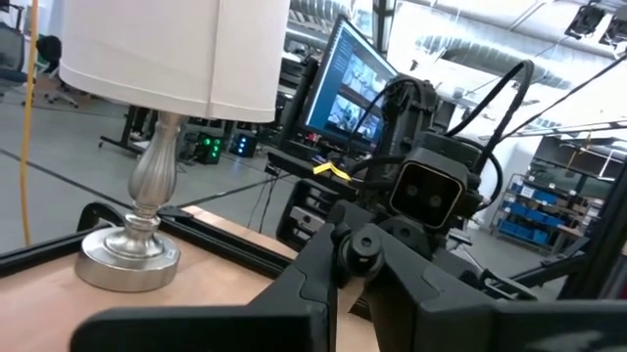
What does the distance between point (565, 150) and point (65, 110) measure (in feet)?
25.240

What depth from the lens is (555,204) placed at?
4636 millimetres

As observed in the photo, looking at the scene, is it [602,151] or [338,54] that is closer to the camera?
[338,54]

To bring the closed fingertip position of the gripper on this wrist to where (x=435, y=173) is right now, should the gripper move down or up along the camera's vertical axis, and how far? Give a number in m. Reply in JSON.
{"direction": "up", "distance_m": 0.023}

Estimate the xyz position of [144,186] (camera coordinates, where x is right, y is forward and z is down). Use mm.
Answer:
(-227, 418, 9)

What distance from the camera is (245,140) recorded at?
593.1 cm

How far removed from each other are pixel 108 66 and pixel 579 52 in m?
4.532

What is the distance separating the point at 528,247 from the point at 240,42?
567.9 cm

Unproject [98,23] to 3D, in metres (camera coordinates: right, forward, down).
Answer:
(-0.206, 0.297, -0.147)

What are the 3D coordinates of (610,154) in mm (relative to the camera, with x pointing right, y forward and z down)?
(4081, 4345, -336)

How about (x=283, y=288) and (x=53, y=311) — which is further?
(x=53, y=311)

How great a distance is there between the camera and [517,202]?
485.4cm

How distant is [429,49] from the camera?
3.905m

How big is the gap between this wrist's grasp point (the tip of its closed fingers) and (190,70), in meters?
0.270

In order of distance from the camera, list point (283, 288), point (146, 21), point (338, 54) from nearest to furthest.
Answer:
1. point (283, 288)
2. point (146, 21)
3. point (338, 54)

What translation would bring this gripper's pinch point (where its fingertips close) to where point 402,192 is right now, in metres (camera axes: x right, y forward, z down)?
(0.056, 0.136, -0.009)

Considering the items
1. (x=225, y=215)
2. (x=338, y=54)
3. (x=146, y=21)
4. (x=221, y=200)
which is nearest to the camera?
(x=146, y=21)

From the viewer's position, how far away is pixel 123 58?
0.971 feet

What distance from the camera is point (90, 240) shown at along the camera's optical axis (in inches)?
16.82

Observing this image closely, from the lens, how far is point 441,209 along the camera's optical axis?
238mm

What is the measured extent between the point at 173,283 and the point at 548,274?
567mm

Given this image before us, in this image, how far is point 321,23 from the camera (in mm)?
4232

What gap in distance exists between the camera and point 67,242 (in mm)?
433

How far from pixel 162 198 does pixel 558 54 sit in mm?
4406

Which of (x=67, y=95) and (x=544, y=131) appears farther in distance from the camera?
(x=67, y=95)

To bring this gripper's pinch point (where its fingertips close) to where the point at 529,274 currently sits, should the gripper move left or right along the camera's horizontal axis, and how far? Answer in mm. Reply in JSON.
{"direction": "right", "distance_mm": 326}

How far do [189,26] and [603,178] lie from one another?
5.810m
